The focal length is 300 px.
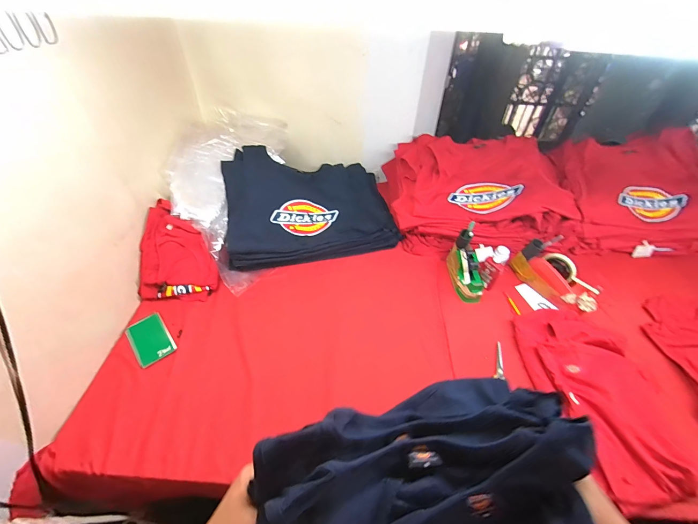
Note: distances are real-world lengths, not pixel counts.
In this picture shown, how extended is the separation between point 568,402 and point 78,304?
3.667 ft

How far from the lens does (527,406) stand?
366 mm

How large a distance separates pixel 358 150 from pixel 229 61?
50.6 centimetres

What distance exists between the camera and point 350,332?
78.7 centimetres

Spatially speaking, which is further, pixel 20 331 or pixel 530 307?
pixel 530 307

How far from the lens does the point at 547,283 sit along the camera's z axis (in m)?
0.879

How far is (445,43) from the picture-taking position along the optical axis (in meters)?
0.944

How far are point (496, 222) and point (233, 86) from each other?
3.192 ft

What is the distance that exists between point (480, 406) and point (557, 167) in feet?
3.110

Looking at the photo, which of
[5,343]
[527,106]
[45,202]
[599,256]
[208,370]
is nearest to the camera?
[5,343]

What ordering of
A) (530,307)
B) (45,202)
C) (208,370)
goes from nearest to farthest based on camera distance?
(45,202), (208,370), (530,307)

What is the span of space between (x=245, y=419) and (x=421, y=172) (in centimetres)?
87.8

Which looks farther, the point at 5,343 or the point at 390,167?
the point at 390,167

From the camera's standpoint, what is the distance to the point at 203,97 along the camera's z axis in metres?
1.065

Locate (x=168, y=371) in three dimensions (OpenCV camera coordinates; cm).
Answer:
(-43.5, 26.4, 71.9)

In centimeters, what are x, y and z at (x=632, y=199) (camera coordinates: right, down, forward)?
(94.8, -20.7, 100.0)

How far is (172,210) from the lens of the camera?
88.4 cm

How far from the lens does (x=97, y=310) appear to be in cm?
71.8

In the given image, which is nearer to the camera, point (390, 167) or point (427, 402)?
point (427, 402)

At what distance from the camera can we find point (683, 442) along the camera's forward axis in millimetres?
637

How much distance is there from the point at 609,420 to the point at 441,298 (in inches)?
17.36

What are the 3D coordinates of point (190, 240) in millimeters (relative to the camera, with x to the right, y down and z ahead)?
(-466, -64, 882)

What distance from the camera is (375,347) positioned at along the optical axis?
0.767 meters
